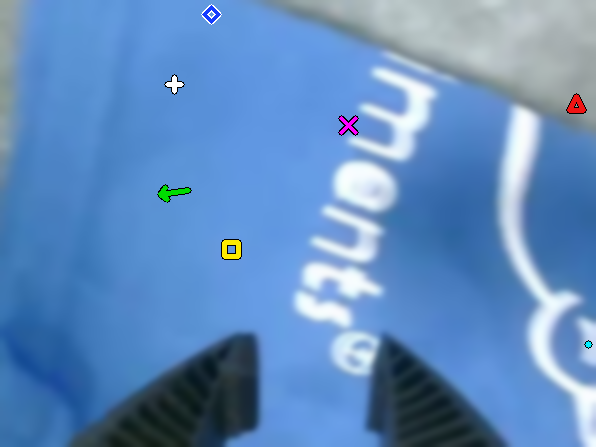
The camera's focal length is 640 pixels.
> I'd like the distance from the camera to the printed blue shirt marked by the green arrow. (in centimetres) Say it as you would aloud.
seventeen centimetres
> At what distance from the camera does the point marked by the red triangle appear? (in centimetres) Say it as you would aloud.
sixteen centimetres
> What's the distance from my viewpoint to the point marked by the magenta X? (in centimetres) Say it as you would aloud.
seventeen centimetres
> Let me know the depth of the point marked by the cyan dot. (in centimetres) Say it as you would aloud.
seventeen centimetres
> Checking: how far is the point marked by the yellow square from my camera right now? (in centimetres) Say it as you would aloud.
seventeen centimetres
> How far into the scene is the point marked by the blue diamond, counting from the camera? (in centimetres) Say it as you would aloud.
seventeen centimetres
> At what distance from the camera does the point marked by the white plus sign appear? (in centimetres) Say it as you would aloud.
seventeen centimetres
